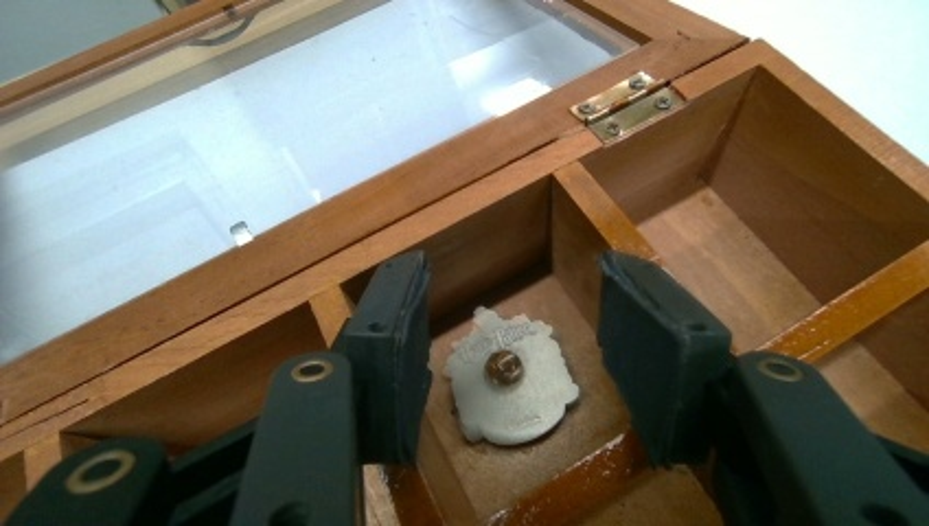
Not the length, the width: how wide is the small white badge?
About 3.3 centimeters across.
depth of the small white badge
Roughly 13.5 centimeters from the viewpoint.
what depth is the wooden divided box at
About 14.4 centimeters from the camera.
